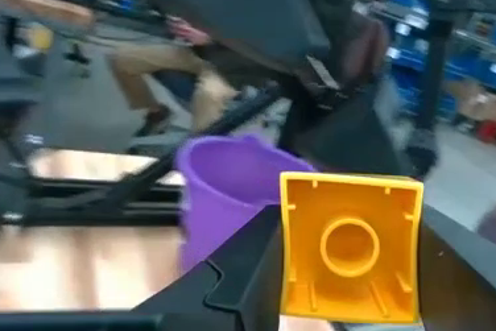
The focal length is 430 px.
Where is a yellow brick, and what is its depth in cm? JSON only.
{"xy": [350, 245], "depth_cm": 10.2}
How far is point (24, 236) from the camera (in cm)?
44.2
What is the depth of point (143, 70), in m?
2.38
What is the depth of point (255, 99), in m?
0.53
